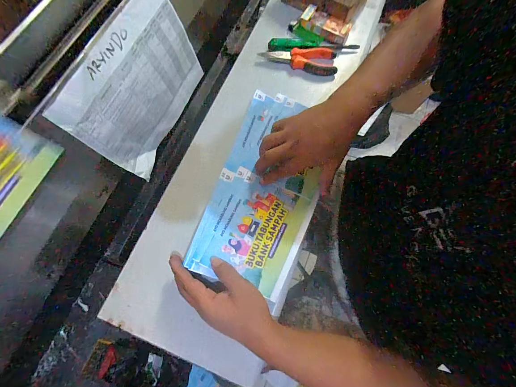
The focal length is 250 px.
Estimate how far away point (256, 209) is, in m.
0.38
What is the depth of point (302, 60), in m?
0.49
